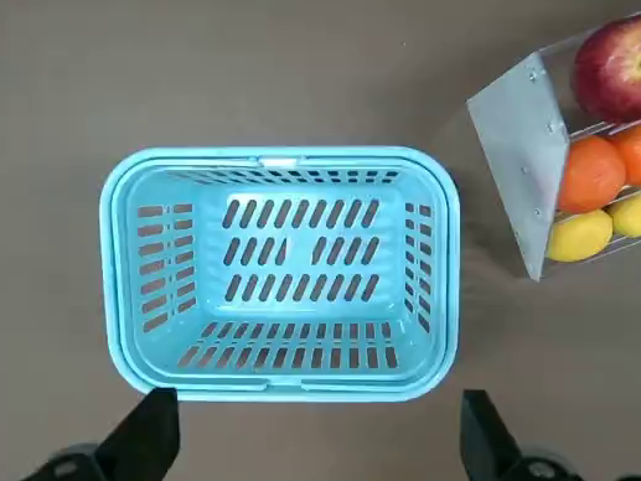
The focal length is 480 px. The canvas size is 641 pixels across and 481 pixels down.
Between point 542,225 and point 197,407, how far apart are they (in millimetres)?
485

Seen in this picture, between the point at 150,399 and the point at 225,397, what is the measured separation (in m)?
0.336

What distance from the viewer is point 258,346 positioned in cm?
52.9

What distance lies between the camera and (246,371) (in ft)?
1.558

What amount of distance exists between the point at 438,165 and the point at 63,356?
544 millimetres

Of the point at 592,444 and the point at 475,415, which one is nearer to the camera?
the point at 475,415

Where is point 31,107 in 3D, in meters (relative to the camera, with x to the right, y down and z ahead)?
(-0.359, -0.166, 0.616)

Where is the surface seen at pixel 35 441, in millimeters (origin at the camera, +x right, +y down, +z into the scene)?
(-383, 272, 664)

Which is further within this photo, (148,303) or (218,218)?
(218,218)

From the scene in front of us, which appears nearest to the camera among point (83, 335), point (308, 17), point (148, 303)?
point (148, 303)

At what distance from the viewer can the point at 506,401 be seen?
618 mm

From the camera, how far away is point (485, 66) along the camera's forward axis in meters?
0.573

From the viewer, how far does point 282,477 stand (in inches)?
25.52

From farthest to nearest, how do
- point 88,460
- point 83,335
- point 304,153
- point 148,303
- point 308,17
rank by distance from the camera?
point 83,335
point 308,17
point 148,303
point 304,153
point 88,460

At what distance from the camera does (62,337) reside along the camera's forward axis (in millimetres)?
646

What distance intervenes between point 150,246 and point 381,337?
0.267 m

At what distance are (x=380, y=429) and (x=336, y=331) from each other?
16.4cm

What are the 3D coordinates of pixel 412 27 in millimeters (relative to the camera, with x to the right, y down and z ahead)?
(111, -257, 574)

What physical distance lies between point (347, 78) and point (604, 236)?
0.356 m

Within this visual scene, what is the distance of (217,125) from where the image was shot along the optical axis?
1.979ft

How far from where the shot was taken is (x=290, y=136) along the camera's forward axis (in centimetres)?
59.9

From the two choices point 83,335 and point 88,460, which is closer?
point 88,460

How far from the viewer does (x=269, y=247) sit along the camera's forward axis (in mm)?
615
